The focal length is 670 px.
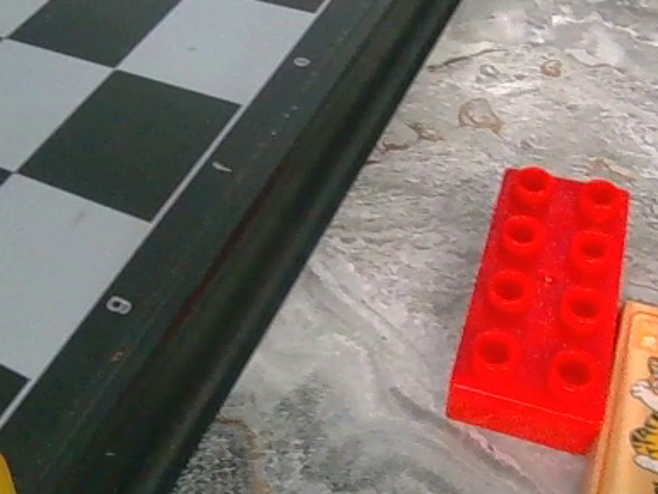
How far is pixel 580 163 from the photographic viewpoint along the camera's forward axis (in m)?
0.20

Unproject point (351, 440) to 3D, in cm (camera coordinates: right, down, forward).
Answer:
(0.5, 4.4, 15.5)

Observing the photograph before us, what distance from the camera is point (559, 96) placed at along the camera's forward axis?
215 millimetres

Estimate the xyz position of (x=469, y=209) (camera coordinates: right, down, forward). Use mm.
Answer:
(40, -11, 191)

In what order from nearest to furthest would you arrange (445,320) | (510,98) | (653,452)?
(653,452) → (445,320) → (510,98)

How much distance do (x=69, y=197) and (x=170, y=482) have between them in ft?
0.22

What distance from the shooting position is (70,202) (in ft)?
0.50

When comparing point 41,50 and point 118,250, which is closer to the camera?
point 118,250

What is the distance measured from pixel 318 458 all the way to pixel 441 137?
106 millimetres

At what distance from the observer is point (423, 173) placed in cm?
20.1

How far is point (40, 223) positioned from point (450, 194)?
0.11m

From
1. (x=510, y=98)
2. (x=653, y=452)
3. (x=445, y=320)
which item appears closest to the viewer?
(x=653, y=452)

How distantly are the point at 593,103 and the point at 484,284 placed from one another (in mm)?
94

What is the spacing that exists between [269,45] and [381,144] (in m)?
0.05

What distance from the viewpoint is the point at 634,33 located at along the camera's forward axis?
0.23m

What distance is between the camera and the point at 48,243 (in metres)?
0.14

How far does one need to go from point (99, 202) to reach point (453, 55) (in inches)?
5.39

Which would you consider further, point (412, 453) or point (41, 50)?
point (41, 50)

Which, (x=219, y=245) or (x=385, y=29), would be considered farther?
(x=385, y=29)

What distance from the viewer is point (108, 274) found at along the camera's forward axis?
139 mm

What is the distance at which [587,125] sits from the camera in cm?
20.6

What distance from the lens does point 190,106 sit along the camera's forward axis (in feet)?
0.55

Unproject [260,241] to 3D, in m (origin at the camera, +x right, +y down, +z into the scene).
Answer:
(-0.017, -0.001, 0.163)
